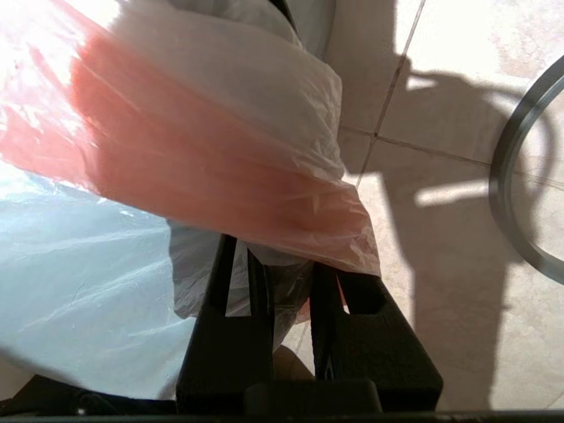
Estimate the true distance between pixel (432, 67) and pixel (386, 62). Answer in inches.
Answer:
Straight line: 1.4 in.
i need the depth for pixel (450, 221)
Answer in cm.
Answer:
Roughly 38.1 cm from the viewpoint.
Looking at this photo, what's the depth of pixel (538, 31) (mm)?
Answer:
Estimated at 290 mm.
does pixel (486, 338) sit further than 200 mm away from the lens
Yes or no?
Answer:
yes
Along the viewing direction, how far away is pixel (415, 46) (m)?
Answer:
The depth is 0.310 m.
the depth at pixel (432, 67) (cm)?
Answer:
31.6 cm, roughly.
